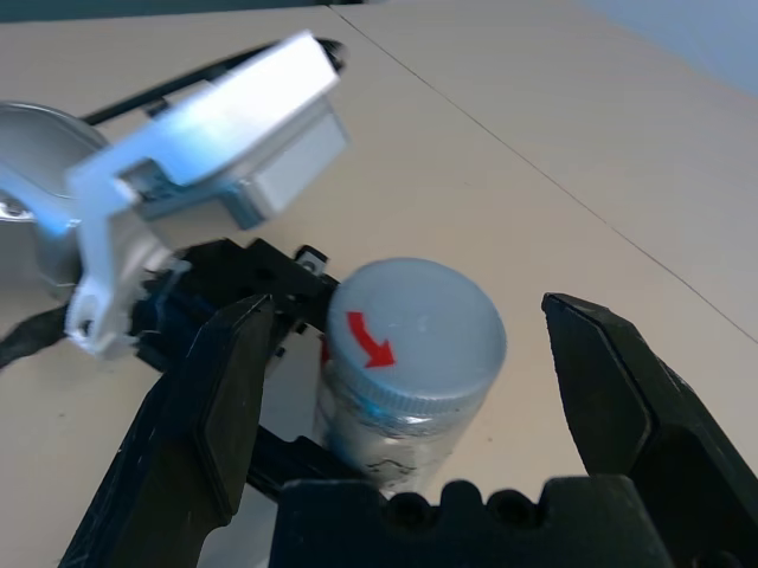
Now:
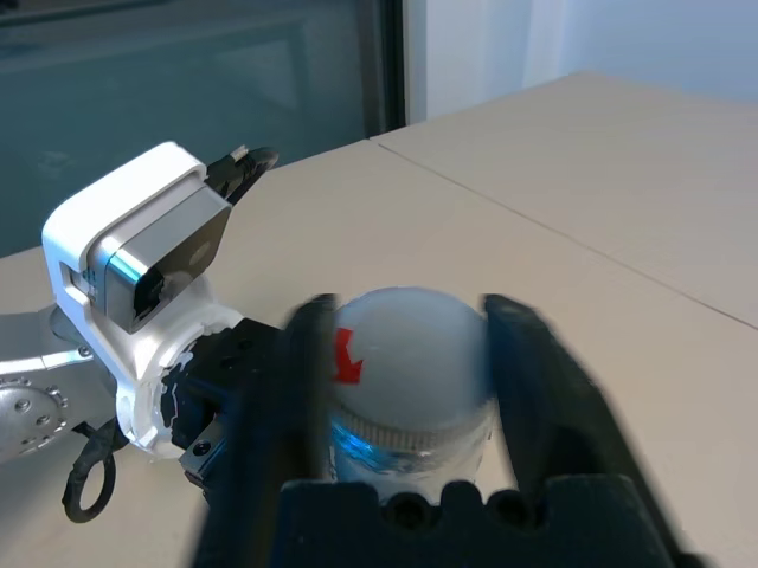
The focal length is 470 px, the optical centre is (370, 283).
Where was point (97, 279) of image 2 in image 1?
moved
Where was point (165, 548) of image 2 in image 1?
[48, 426]
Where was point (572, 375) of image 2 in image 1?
on the gripper
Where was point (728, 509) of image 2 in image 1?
hidden
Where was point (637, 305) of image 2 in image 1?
[581, 240]
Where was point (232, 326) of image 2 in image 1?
moved
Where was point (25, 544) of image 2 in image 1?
out of view
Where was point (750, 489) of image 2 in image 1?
hidden
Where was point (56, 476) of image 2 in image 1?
out of view
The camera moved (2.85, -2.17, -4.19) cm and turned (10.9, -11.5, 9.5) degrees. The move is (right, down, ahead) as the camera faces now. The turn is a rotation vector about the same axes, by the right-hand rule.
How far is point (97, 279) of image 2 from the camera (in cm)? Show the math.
Match in image 1: it moved, so can't triangulate
Estimated depth ≈ 14.4 cm
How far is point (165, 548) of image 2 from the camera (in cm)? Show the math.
Match in image 1: (48, 426)
Lens distortion: small
Without the rotation = (48, 426) rotated by (-10.9, 11.5, -9.5) degrees = (184, 554)
Disparity in x = 184 - 165 = 19 px
Pixels from centre = 184 - 370 = -186 px
Depth = (focal length × move right - pixels from centre × move ahead) / disparity = (470 × 2.85 - (-186) × (-4.19)) / 19 = (1339.5 - 779.34) / 19 = 560.16 / 19 = 29.5 cm
